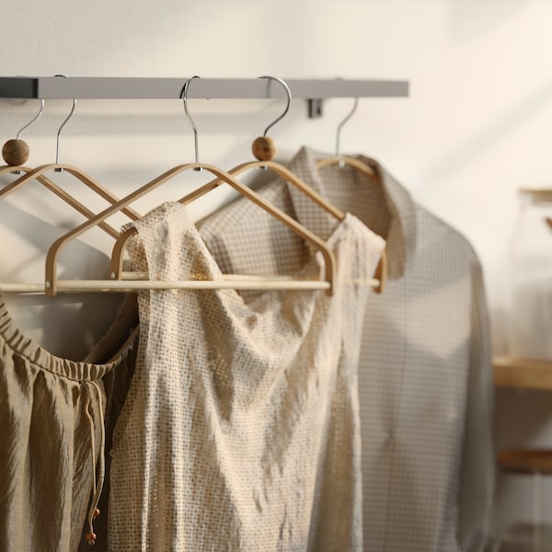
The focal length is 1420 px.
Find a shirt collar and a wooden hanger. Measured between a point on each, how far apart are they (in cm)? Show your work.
Shirt collar: at (362, 207), depth: about 229.4 cm
Wooden hanger: at (189, 283), depth: about 192.9 cm
Difference in the image plane: about 28.5 cm
Depth difference = 229.4 - 192.9 = 36.5 cm
Distance = sqrt(difference in the image plane^2 + depth difference^2) = sqrt(28.5^2 + 36.5^2) = 46.3 cm
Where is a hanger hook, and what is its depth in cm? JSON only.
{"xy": [190, 119], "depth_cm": 198.7}
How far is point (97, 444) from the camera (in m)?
1.93
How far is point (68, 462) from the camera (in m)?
1.88
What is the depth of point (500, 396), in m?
2.57
